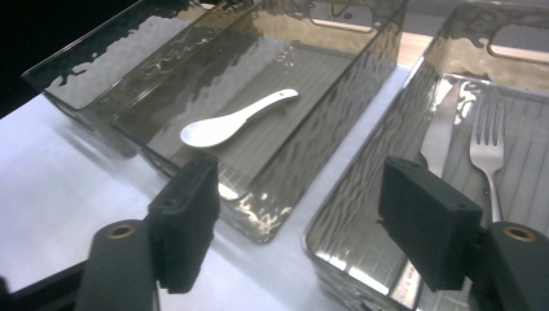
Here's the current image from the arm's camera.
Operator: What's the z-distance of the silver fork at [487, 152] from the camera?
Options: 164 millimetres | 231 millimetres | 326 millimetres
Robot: 231 millimetres
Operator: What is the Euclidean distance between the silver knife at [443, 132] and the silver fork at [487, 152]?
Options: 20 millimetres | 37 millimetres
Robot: 37 millimetres
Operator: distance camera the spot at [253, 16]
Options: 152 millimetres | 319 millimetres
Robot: 319 millimetres
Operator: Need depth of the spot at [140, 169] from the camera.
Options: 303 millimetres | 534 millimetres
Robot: 303 millimetres
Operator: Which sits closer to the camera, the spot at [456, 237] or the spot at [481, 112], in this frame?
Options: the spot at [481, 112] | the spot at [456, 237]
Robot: the spot at [456, 237]
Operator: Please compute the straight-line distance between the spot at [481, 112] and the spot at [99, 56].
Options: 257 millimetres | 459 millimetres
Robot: 459 millimetres
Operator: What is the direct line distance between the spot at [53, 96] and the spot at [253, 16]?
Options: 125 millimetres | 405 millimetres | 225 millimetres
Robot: 225 millimetres
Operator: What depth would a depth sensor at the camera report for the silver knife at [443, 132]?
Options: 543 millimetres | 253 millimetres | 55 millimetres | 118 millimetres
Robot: 253 millimetres
